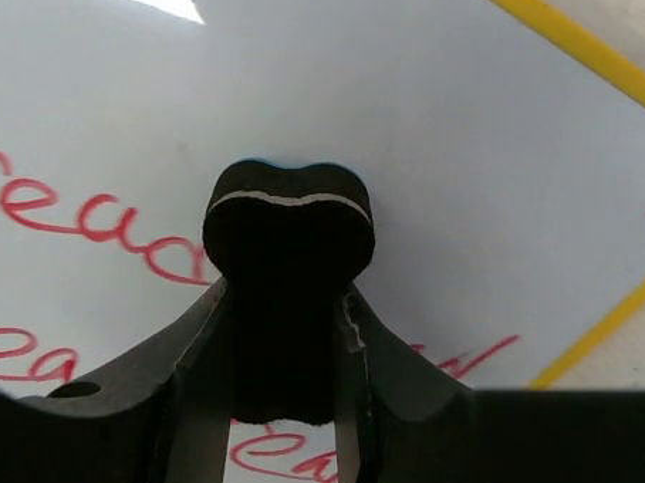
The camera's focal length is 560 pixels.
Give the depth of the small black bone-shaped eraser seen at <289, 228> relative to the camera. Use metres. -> 0.124 metres.
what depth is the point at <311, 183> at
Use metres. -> 0.128 metres.
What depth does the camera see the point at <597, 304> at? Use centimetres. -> 16.7 centimetres.
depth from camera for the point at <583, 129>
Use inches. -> 5.7 inches.
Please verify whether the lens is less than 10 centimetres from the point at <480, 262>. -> Nope.
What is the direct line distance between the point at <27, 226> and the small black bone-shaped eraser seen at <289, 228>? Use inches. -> 2.9 inches.
